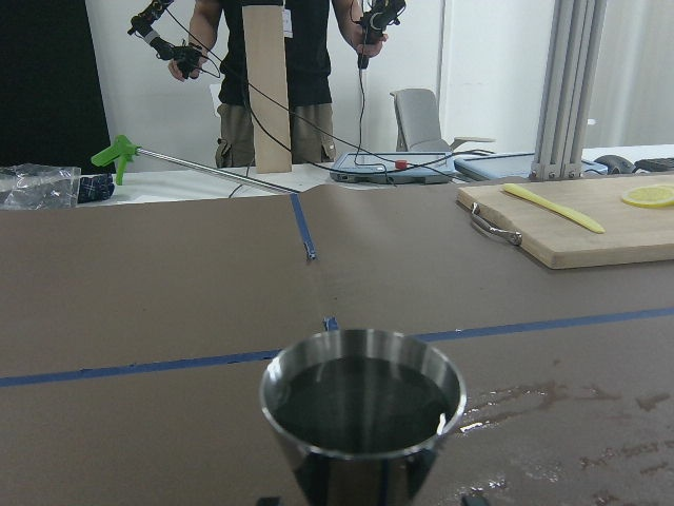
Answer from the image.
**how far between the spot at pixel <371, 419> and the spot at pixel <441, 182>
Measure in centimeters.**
105.4 cm

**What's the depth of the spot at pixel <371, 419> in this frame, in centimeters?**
14.6 cm

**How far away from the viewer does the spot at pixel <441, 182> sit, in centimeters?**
114.9 cm

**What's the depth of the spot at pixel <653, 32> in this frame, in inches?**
88.4 in

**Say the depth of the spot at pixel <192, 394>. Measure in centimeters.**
29.7 cm

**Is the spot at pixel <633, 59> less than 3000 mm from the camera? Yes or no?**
yes

